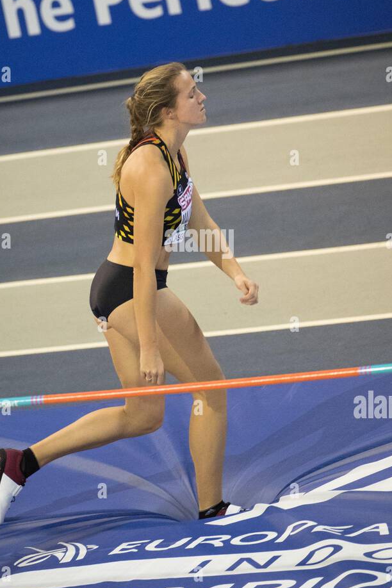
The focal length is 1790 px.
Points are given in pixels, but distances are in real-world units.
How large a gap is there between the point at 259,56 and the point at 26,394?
199cm

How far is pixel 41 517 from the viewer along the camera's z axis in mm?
5447

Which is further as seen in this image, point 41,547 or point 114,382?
point 114,382

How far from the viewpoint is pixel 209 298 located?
8618 mm

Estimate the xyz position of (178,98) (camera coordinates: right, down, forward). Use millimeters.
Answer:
(-50, -556, 5064)

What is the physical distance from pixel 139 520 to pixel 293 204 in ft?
11.7

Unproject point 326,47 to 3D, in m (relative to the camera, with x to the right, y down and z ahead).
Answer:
(0.61, -1.14, 8.24)

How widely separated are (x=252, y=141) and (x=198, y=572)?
14.3 feet

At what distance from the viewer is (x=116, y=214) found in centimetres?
526

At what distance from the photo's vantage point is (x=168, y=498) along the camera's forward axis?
5540mm

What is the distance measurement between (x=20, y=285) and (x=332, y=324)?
157 cm

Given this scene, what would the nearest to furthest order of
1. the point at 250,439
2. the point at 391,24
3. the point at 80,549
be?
the point at 80,549 < the point at 250,439 < the point at 391,24

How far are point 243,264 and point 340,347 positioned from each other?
63 cm

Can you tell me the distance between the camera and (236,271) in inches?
223

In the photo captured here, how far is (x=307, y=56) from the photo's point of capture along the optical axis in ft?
27.1

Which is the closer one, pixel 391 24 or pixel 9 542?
pixel 9 542

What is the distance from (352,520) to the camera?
4.73 metres

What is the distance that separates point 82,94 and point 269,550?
438 centimetres

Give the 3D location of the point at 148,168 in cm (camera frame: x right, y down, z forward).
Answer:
(-13, -34, 488)

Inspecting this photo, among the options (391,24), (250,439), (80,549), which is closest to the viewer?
(80,549)

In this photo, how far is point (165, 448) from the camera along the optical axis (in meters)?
6.15

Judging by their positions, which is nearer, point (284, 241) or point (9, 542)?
point (9, 542)

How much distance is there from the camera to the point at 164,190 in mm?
4872
